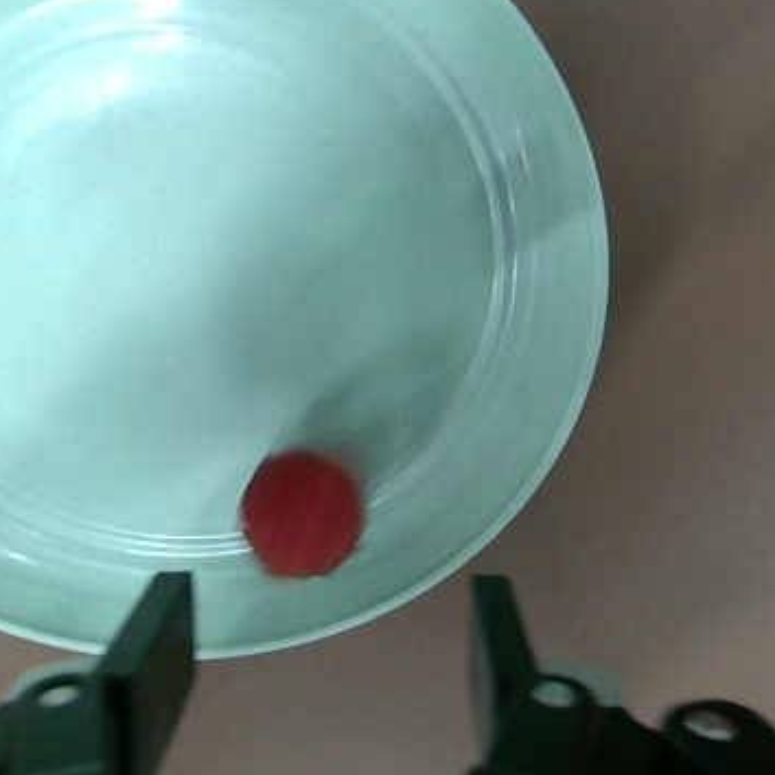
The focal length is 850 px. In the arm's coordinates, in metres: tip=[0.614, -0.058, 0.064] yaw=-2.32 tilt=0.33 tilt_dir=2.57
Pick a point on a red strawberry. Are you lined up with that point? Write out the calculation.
Red strawberry: at (301, 506)
Where the gripper would land: (328, 448)
Gap right in the image ≈ -0.007 m
Gap up in the image ≈ -0.010 m
Image right, in the arm's axes = (cos(yaw), sin(yaw)) = (cos(-2.32), sin(-2.32)) = (-0.681, -0.732)
Image up, in the arm's axes = (-sin(yaw), cos(yaw)) = (0.732, -0.681)
Move = gap right · image right + gap up · image up = -0.007 · (-0.681, -0.732) + (-0.010) · (0.732, -0.681) = (-0.003, 0.012) m
Goal = tip + move = (0.614, -0.058) + (-0.003, 0.012) = (0.611, -0.046) m
Distance to move = √((-0.003)² + 0.012²) = 0.012 m
Lined up (within 0.02 m)? 0.012 < 0.02, so yes
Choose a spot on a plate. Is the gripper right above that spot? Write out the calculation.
Plate: at (125, 165)
Where the gripper would land: (328, 448)
Gap right in the image ≈ -0.043 m
Gap up in the image ≈ 0.073 m
Image right, in the arm's axes = (cos(yaw), sin(yaw)) = (cos(-2.32), sin(-2.32)) = (-0.681, -0.732)
Image up, in the arm's axes = (-sin(yaw), cos(yaw)) = (0.732, -0.681)
Move = gap right · image right + gap up · image up = -0.043 · (-0.681, -0.732) + 0.073 · (0.732, -0.681) = (0.083, -0.018) m
Goal = tip + move = (0.614, -0.058) + (0.083, -0.018) = (0.697, -0.076) m
Distance to move = √(0.083² + (-0.018)²) = 0.085 m
Lined up (within 0.02 m)? 0.085 ≥ 0.02, so no
